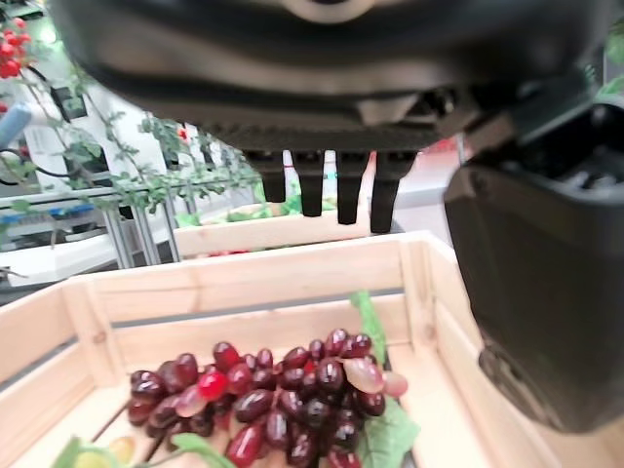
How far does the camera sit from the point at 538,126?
0.183ft

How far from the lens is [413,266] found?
311 mm

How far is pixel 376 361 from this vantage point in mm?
244

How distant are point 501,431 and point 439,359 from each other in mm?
102

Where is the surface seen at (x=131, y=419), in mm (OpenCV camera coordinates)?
(-174, 158, 259)

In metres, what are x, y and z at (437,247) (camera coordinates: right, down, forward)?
(0.105, 0.005, 0.283)

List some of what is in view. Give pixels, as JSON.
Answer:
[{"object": "red grapes", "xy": [284, 395]}]

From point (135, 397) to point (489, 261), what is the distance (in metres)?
0.32

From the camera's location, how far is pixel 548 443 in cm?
14.8

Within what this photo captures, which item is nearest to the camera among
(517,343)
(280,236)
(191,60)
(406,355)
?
(191,60)

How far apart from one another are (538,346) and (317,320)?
0.29m

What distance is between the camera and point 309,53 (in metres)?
0.05

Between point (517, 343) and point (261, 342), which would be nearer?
point (517, 343)

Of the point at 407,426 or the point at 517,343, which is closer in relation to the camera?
the point at 517,343

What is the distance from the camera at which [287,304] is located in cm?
33.8

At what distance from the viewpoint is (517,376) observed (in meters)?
0.08

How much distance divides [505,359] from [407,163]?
62 mm

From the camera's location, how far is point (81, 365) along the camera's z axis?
0.33 meters
